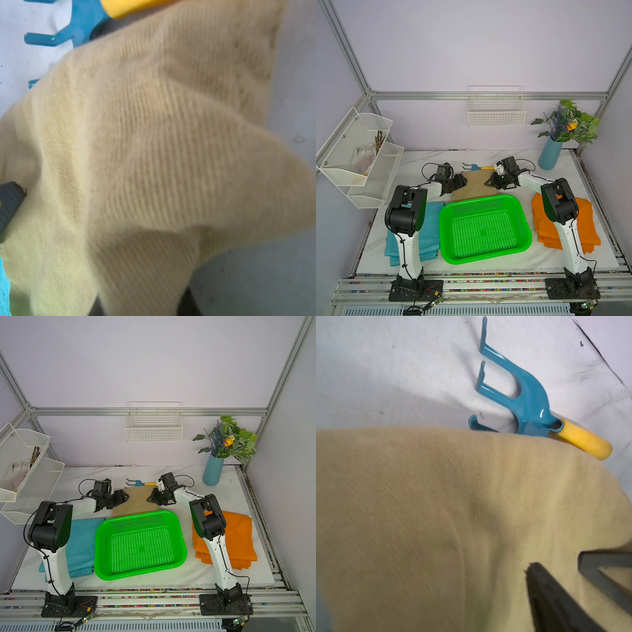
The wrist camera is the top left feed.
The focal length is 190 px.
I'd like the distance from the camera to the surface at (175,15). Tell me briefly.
From where the picture was taken, the surface at (175,15) is about 6.2 centimeters away.
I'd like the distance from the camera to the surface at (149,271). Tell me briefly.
From where the picture was taken, the surface at (149,271) is about 6.1 centimeters away.
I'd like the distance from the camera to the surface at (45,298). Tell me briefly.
From where the picture was taken, the surface at (45,298) is about 14.3 centimeters away.
